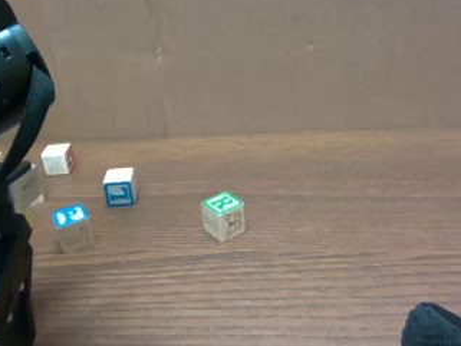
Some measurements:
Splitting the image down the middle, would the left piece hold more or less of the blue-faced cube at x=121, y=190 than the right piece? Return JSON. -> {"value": "more"}
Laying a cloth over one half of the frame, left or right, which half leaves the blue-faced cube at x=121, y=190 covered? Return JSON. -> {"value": "left"}
